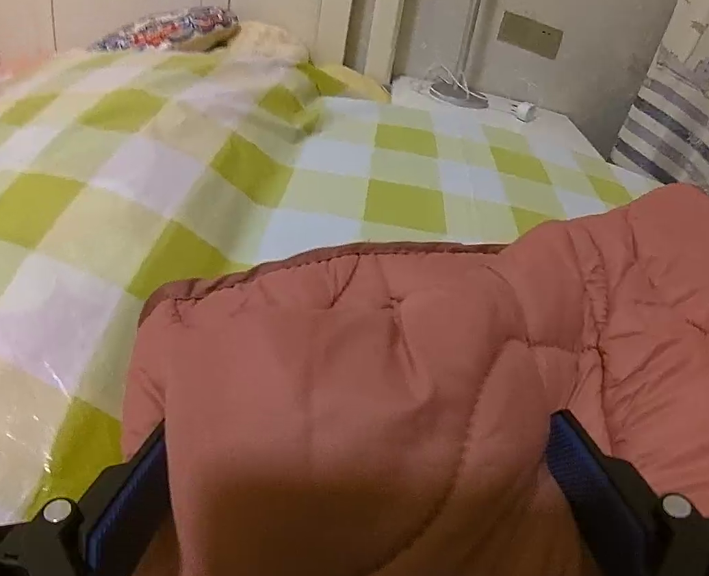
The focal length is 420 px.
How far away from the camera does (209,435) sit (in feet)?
0.265

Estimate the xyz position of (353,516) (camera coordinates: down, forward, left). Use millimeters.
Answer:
(45, 76, 0)

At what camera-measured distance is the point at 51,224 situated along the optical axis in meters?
0.183

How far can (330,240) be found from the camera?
0.869ft

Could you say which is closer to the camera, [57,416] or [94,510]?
[94,510]

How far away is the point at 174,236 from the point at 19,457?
140 millimetres

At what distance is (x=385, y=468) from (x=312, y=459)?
0.050 ft

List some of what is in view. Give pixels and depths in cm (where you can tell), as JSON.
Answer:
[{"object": "green-and-white checked bed cover", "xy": [163, 181], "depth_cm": 23.2}, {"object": "nightstand", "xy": [478, 105], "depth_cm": 92.4}, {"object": "salmon-pink quilted jacket", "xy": [676, 331]}]

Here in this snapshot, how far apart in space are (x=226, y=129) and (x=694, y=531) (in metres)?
0.331

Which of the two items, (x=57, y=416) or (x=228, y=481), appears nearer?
(x=228, y=481)

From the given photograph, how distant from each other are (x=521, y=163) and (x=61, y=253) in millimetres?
385

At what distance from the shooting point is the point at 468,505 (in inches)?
3.25

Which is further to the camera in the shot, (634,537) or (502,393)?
(502,393)

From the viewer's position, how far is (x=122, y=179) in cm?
21.8

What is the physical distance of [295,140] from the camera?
0.347 meters

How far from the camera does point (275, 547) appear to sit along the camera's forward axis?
70 millimetres

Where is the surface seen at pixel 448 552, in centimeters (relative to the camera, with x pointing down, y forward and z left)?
(5.7, 7.7, -2.0)

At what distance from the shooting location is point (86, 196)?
201 millimetres
